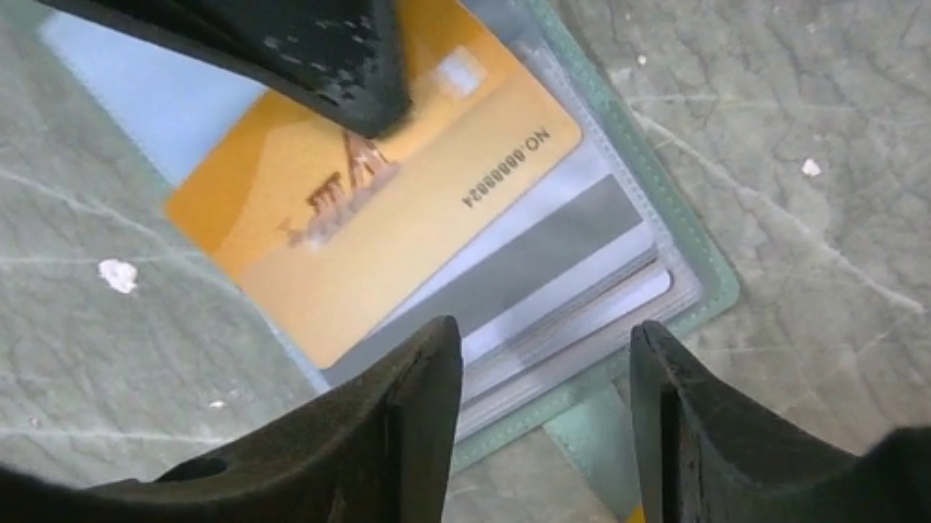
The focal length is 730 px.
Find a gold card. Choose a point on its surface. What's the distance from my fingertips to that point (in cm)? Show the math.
Where the fingertips would meet: at (556, 325), depth: about 14.9 cm
Gold card: at (329, 221), depth: about 16.6 cm
Ahead = object depth - fingertip depth = 16.6 - 14.9 = 1.7 cm
Right of the fingertips: about -5.2 cm
Down from the fingertips: about -2.2 cm
Straight-line distance = sqrt(ahead^2 + right^2 + down^2) = sqrt(1.7^2 + (-5.2)^2 + (-2.2)^2) = 5.9 cm
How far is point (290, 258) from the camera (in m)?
0.168
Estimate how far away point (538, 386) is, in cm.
19.3
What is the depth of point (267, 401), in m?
0.199
